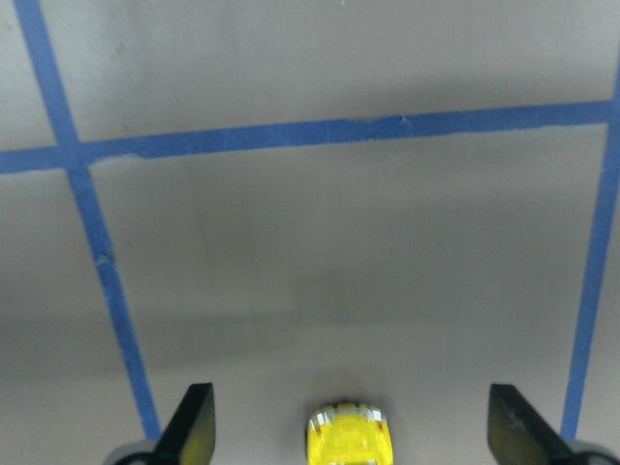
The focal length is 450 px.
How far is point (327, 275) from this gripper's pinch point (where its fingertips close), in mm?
72

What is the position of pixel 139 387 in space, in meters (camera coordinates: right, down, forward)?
(-0.094, 0.083, 0.244)

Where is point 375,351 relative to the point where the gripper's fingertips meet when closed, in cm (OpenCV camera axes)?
(2.1, 0.5, 7.9)

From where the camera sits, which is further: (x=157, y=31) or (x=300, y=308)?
(x=300, y=308)

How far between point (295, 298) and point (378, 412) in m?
0.081

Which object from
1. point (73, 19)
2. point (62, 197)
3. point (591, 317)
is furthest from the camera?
point (591, 317)

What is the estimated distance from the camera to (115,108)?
7.49 inches

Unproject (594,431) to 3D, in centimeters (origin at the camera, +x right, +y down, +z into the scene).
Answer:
(16.7, 11.7, 26.5)

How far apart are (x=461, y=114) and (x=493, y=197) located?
0.138 feet

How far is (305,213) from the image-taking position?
0.210 metres

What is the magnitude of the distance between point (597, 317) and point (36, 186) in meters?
0.283

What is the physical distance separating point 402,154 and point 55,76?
15.0cm

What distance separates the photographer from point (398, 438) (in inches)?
10.32

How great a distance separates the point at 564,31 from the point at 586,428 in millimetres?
222

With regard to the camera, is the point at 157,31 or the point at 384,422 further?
the point at 384,422

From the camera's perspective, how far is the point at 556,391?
25.3 centimetres

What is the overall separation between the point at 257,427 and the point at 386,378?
3.11 inches

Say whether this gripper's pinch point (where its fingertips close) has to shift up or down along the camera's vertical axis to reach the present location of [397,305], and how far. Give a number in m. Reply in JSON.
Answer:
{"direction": "up", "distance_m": 0.021}

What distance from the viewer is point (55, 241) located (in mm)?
212

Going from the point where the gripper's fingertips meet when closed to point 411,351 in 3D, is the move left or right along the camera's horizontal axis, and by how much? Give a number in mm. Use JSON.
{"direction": "right", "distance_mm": 40}

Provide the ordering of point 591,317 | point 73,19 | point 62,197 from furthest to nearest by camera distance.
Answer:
point 591,317, point 62,197, point 73,19

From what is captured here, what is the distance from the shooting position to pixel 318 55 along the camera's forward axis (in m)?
0.185

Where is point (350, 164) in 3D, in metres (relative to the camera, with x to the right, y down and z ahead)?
(0.017, -0.032, 0.202)

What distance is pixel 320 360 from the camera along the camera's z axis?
0.240 meters

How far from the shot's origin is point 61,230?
21.0 cm

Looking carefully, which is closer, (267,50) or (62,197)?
(267,50)

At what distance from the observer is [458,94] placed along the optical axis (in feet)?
0.629
